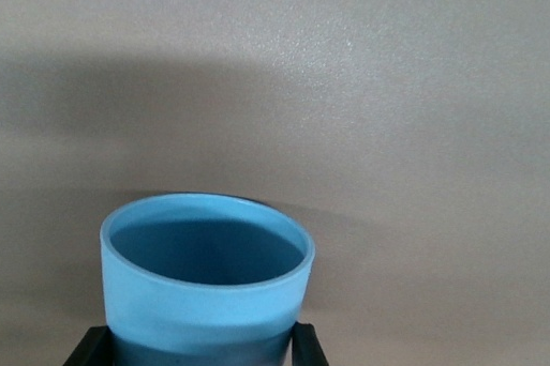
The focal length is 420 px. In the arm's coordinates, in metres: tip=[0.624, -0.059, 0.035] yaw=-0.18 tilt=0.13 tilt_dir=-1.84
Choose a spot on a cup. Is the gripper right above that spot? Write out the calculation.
Cup: at (206, 271)
Going straight down, the gripper lands at: (201, 340)
Gap right in the image ≈ 0.000 m
Gap up in the image ≈ 0.015 m
Image right, in the arm's axes = (cos(yaw), sin(yaw)) = (cos(-0.18), sin(-0.18)) = (0.984, -0.179)
Image up, in the arm's axes = (-sin(yaw), cos(yaw)) = (0.179, 0.984)
Move = gap right · image right + gap up · image up = 0.000 · (0.984, -0.179) + 0.015 · (0.179, 0.984) = (0.003, 0.015) m
Target = tip + move = (0.624, -0.059) + (0.003, 0.015) = (0.627, -0.044) m
Distance to move = √(0.003² + 0.015²) = 0.015 m
Lined up (within 0.02 m)? 0.015 < 0.02, so yes
